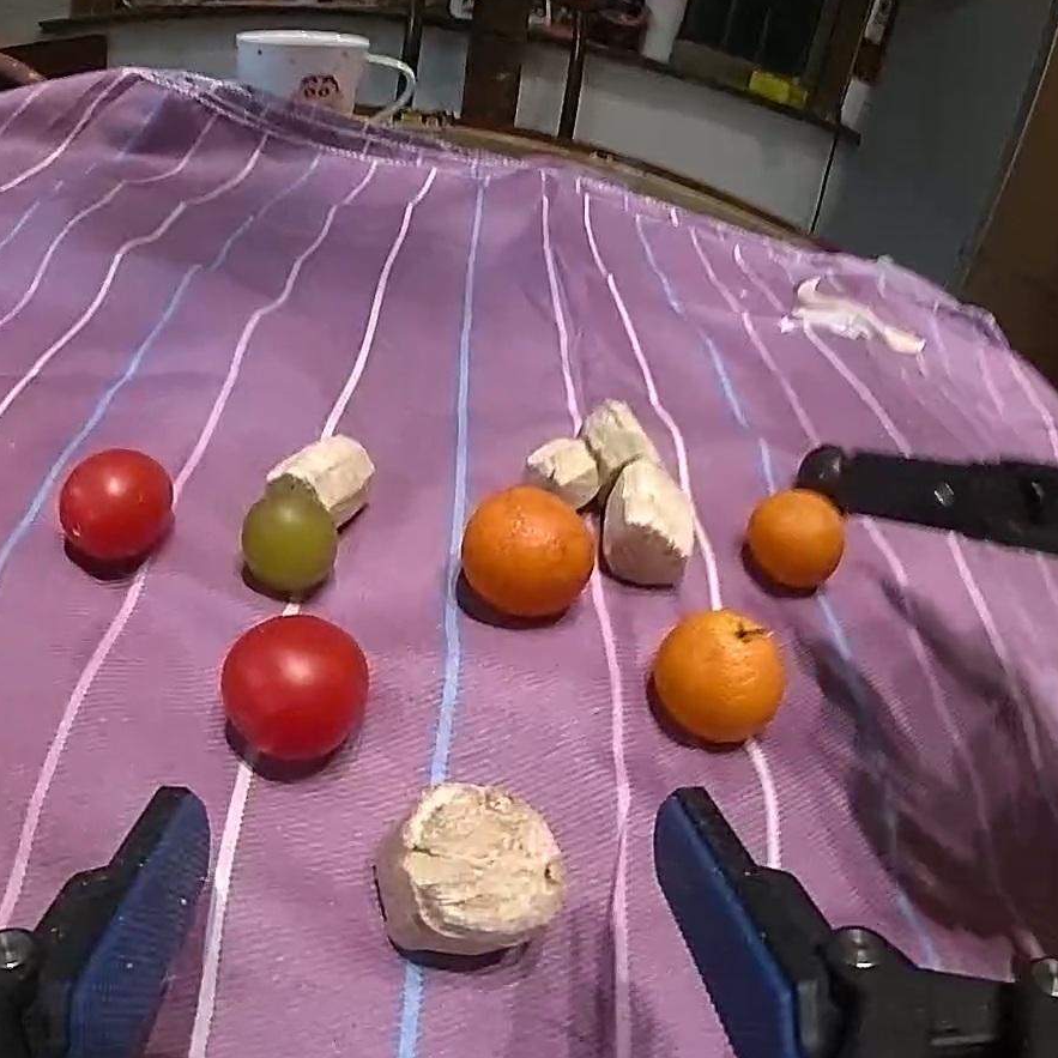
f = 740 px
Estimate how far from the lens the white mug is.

42.4 cm

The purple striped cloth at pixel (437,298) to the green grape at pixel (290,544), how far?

19.8 cm

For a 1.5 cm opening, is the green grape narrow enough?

no

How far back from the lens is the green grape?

18.4 cm

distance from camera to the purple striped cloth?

32.9 cm

